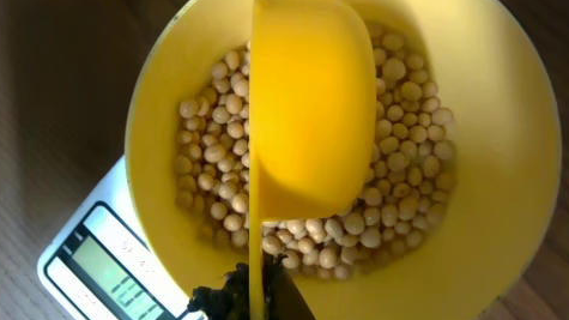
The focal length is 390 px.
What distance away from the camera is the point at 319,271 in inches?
5.77

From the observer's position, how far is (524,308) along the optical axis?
0.192 metres

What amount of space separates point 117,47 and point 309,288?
5.98 inches

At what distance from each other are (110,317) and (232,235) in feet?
0.317

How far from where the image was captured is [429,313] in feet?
0.396

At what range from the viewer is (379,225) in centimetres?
14.6

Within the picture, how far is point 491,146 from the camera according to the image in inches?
5.10

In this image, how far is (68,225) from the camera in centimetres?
18.2

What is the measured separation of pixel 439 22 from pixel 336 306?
0.098 meters

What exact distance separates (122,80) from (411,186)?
5.84 inches

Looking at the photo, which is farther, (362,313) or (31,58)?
(31,58)

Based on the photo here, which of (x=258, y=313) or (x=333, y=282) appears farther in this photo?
(x=333, y=282)

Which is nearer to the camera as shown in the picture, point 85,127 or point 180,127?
point 180,127

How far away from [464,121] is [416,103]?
17 mm

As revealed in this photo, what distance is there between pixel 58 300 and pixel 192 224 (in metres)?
0.112

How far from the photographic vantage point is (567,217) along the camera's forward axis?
0.624ft

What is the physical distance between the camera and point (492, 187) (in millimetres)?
128

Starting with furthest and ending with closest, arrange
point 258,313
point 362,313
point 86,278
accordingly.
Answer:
point 86,278 > point 362,313 > point 258,313

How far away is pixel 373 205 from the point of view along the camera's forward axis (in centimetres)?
14.4

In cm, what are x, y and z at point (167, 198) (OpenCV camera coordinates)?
(-4.0, 1.3, 12.8)

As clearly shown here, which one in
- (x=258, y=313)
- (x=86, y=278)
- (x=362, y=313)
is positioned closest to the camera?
(x=258, y=313)

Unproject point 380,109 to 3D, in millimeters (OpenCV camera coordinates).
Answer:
(34, -18, 144)

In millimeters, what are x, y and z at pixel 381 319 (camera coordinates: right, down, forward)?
(30, 50, 126)
